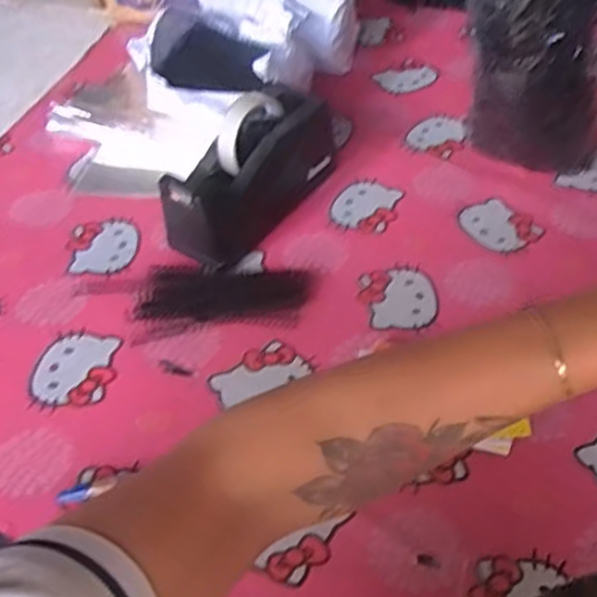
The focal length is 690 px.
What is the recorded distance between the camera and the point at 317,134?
73.9 centimetres

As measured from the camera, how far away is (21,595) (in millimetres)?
258

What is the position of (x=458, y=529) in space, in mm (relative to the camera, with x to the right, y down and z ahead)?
(121, 175, 505)

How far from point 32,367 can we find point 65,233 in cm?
18.5

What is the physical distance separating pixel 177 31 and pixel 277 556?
0.673 meters

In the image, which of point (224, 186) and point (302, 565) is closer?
point (302, 565)

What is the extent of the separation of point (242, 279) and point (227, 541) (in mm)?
418

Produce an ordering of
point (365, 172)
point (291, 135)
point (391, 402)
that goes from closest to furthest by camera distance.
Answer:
point (391, 402), point (291, 135), point (365, 172)

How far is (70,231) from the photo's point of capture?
0.798 m

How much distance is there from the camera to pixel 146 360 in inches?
25.82

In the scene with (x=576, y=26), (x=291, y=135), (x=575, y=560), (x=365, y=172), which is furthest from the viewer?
(x=365, y=172)

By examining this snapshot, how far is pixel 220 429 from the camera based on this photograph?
329mm

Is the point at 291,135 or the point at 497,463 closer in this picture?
the point at 497,463

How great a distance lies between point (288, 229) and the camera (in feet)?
2.480

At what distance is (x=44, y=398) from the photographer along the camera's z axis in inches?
25.28

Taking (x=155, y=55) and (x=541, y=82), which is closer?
(x=541, y=82)

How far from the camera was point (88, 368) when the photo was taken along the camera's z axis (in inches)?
25.94

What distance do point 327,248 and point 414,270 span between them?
9.6cm

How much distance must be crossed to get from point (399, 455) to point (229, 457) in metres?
0.080

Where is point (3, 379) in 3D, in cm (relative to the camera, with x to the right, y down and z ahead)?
(-25.7, 7.4, 66.2)

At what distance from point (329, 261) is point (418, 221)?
0.368 feet

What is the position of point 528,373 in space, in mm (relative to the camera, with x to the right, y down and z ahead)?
(110, 36, 317)

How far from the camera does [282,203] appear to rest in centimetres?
75.9
